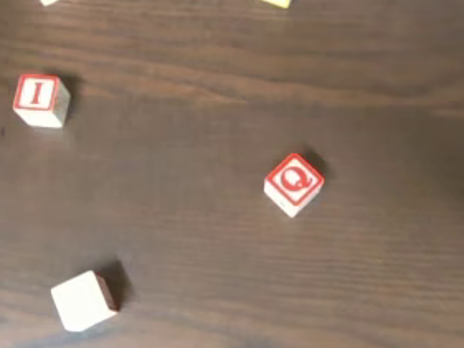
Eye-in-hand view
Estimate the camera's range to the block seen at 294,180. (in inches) Estimated at 14.7 in.
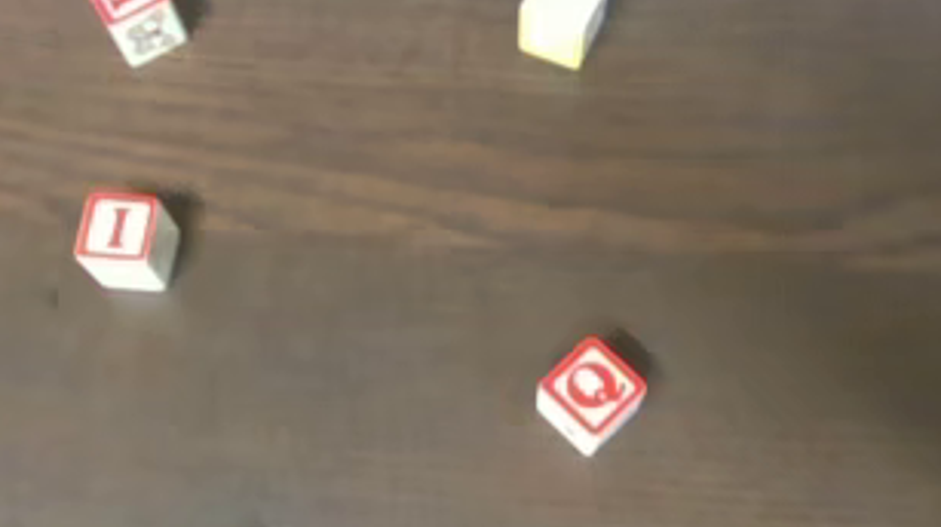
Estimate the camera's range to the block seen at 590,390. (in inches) Estimated at 14.8 in.
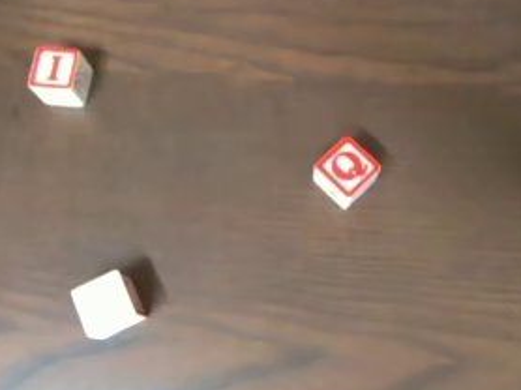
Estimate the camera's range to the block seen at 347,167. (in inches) Estimated at 14.7 in.
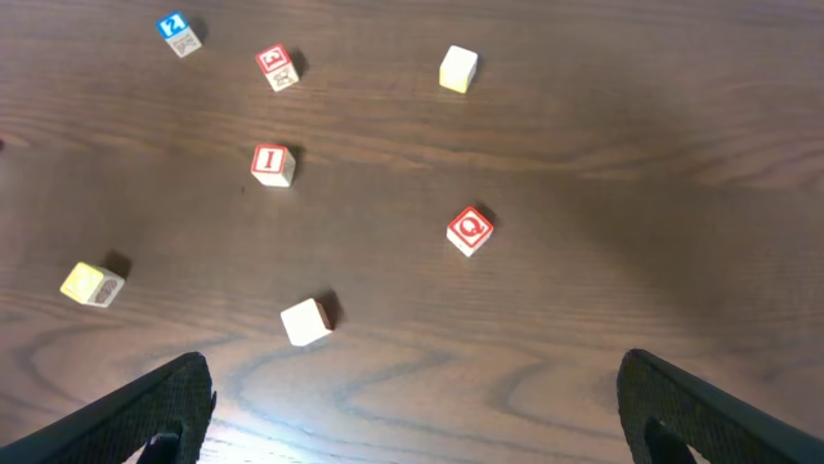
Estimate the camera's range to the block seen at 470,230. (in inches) Estimated at 14.7 in.
